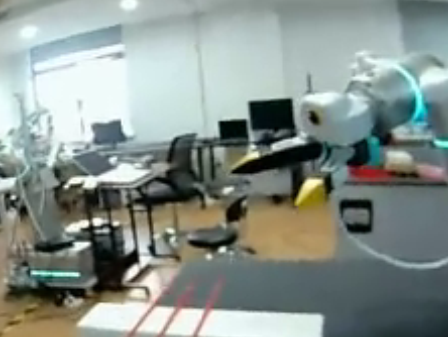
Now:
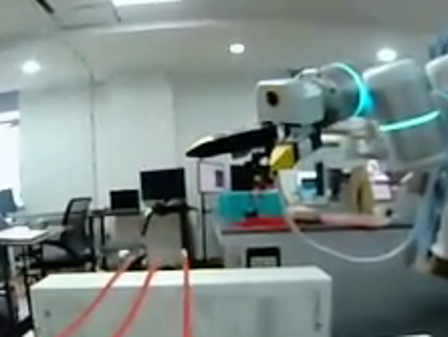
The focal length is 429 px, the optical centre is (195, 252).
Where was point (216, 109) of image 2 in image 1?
[326, 35]
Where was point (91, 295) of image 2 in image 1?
[122, 336]
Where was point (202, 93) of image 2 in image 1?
[309, 20]
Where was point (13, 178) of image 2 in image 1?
[122, 108]
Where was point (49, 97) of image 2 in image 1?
[152, 30]
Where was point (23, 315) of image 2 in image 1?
[128, 249]
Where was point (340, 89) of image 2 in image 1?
[391, 99]
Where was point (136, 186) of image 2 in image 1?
[245, 116]
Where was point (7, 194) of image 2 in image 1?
[115, 125]
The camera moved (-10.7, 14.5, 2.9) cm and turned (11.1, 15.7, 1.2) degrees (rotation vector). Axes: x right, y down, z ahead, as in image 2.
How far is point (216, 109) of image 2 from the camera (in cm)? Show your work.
In image 1: (326, 35)
Lens distortion: too large to triangulate
Estimated depth ≈ 508.4 cm
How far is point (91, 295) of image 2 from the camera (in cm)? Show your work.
In image 1: (122, 336)
Lens distortion: small
Corrected for the turn = (122, 336) rotated by (-11.1, -15.7, -1.2) degrees = (-15, 443)
Parallax in y = 443 - 295 = 148 px
Pixels from centre = 443 - 252 = 191 px
Depth = (focal length × move down - pixels from centre × move ahead) / parallax = (429 × 14.5 - 191 × 2.9) / 148 = (6220.5 - 553.9) / 148 = 5666.6 / 148 = 38.3 cm
